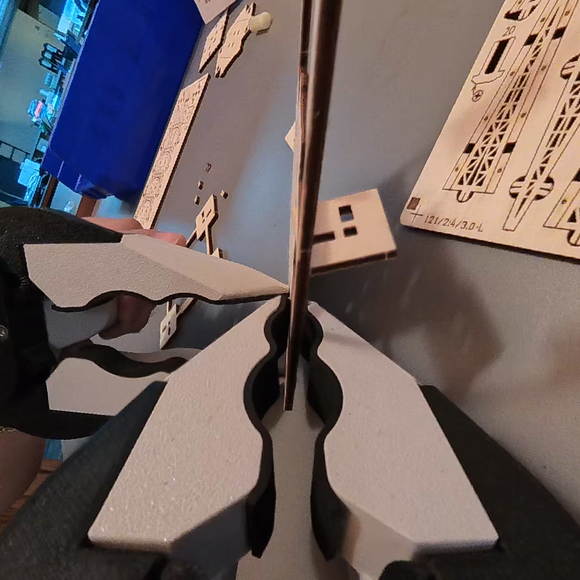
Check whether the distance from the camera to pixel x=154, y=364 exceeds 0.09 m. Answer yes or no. yes
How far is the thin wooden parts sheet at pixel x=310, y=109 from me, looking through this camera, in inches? around 2.9 in
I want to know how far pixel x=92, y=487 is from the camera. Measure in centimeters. around 6.8 cm
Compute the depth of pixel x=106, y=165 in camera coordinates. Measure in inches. around 19.9 in
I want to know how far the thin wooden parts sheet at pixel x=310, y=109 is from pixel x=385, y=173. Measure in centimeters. around 10.5 cm
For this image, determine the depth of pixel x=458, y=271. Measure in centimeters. around 12.9 cm
